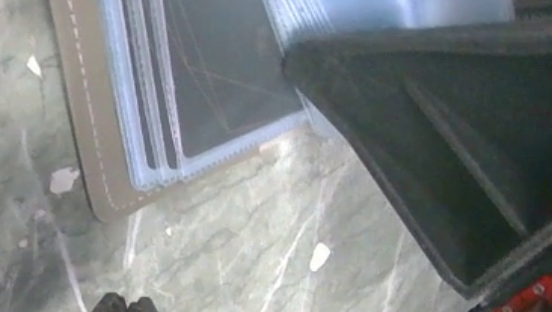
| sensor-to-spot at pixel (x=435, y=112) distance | 6.5 inches |
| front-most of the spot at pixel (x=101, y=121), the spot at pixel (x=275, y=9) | the spot at pixel (x=101, y=121) |
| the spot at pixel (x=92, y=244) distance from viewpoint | 6.5 inches |
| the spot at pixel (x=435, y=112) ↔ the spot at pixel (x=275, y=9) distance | 2.1 inches |
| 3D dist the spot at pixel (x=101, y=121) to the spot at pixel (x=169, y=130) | 0.8 inches |
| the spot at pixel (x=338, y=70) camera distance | 7.1 inches |
